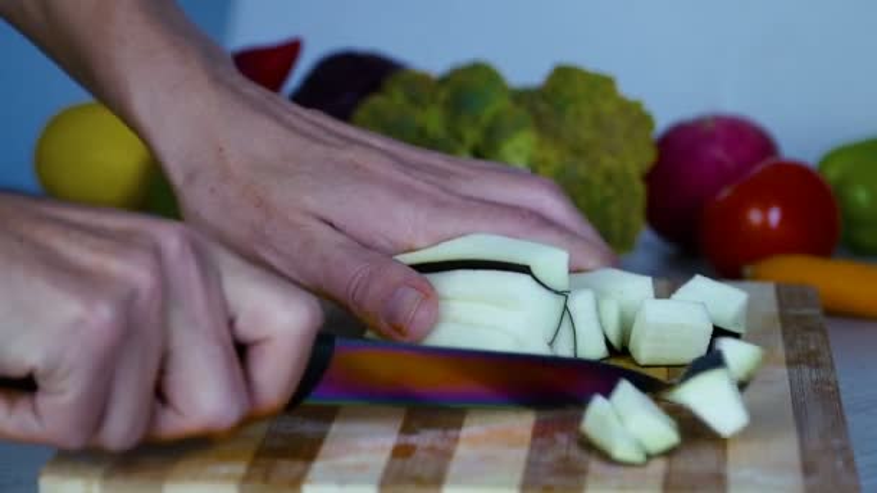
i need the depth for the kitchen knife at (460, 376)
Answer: That's 0.775 m.
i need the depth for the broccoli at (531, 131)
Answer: That's 1.035 m.
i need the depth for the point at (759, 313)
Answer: That's 0.899 m.
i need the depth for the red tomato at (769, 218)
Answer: That's 1.069 m.
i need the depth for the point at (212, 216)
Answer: That's 0.845 m.
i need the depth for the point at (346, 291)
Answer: That's 0.813 m.
